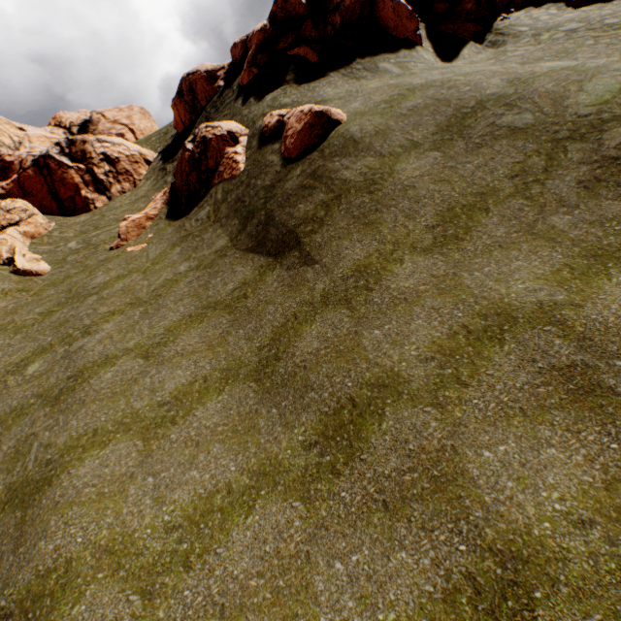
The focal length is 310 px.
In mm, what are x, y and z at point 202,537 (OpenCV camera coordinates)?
(-1983, 4153, 5691)

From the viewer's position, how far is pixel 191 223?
16.1 m

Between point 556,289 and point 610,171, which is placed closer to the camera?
point 556,289

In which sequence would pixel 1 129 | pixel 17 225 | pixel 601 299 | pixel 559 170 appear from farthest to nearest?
pixel 1 129
pixel 17 225
pixel 559 170
pixel 601 299

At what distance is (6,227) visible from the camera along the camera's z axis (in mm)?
20609

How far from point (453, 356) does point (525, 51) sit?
19.8 metres

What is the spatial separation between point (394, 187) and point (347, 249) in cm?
293

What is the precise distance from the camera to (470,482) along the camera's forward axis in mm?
5004

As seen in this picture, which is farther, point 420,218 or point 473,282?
point 420,218

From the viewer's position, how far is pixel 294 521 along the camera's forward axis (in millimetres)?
5477

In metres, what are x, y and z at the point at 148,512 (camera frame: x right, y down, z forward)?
(-3.25, 4.07, 6.25)

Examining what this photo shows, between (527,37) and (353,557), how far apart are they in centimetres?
2669

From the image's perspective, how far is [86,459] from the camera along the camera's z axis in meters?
7.46

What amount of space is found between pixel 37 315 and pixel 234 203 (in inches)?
418

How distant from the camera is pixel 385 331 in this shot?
24.2 feet

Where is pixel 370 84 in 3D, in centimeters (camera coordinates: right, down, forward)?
(297, -1122, 1544)

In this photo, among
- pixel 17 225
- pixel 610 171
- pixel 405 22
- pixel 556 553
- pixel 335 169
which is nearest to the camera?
pixel 556 553

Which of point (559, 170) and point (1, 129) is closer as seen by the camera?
point (559, 170)

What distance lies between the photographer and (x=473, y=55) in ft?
61.7

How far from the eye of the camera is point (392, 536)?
4973 mm

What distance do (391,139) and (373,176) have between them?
81.1 inches

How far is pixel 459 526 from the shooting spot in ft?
15.4

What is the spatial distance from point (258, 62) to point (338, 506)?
24.5 metres
